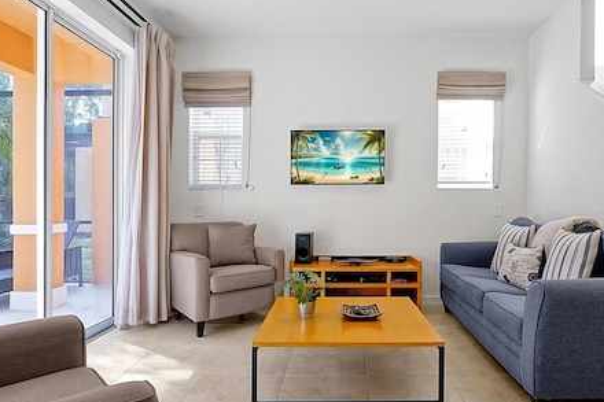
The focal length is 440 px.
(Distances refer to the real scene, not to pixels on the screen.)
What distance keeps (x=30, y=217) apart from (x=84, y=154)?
0.82 meters

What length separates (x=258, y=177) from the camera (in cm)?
457

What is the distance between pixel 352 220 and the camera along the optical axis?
451 centimetres

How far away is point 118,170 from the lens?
4.06 metres

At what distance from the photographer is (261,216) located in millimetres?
4560

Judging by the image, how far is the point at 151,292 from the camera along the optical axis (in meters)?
3.77

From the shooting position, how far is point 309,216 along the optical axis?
4536 millimetres

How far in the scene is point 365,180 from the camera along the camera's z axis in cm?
445

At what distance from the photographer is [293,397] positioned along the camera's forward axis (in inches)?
91.5

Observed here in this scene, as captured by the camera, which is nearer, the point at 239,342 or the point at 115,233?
the point at 239,342

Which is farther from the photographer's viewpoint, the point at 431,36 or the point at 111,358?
the point at 431,36

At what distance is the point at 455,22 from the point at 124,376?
3987 mm

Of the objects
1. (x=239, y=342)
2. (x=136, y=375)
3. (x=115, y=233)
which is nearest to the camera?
(x=136, y=375)

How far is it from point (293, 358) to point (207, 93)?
2847mm

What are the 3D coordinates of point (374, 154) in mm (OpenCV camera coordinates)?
(739, -468, 4449)

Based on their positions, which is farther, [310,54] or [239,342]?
[310,54]

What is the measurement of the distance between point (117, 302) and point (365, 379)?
2330 mm

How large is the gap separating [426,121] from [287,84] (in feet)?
4.81

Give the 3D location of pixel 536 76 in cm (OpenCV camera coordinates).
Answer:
(233, -124, 430)

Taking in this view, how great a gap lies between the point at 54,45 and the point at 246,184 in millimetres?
1977

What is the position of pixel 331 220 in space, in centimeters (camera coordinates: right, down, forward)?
(31, 20, 452)

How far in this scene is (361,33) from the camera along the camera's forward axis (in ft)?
14.6

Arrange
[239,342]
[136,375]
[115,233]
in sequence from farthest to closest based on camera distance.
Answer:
[115,233] → [239,342] → [136,375]
